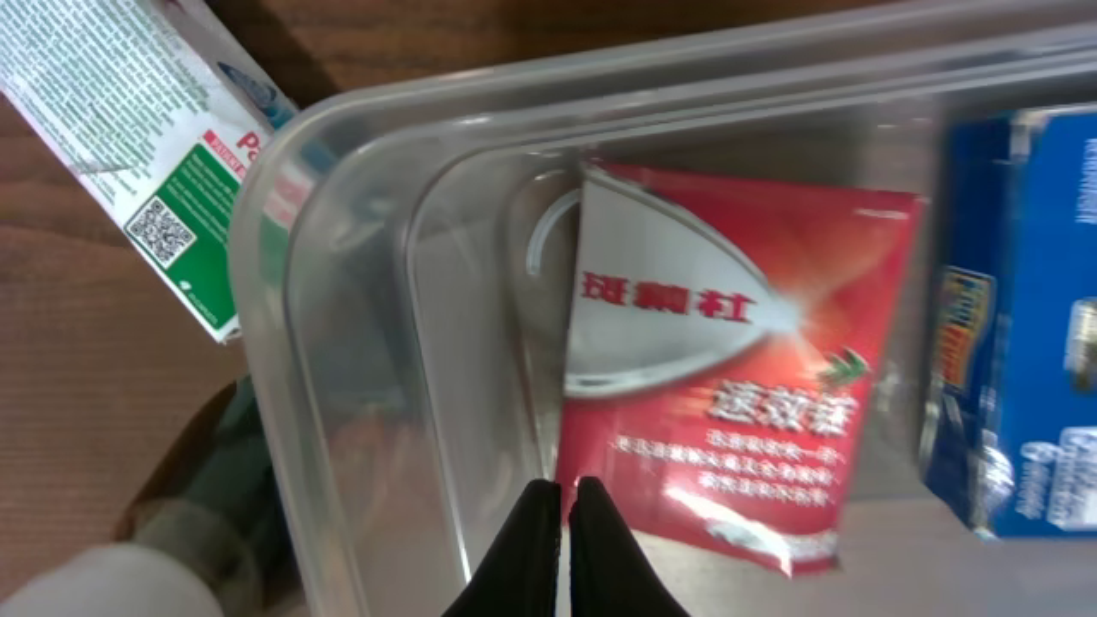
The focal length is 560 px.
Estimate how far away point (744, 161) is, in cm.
14.5
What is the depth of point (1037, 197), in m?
0.113
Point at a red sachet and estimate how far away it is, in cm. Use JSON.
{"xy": [737, 395], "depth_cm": 11.7}
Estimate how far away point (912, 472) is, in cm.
16.3
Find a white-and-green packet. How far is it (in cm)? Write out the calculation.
Pixel: (155, 139)
Opposite edges: (89, 192), (247, 56)
Apparent span = √((247 - 89)² + (192 - 56)²) = 208 px
Physical span ≈ 5.1 cm
Depth = focal length · physical span / apparent span = 560 · 5.1 / 208 = 13.7 cm
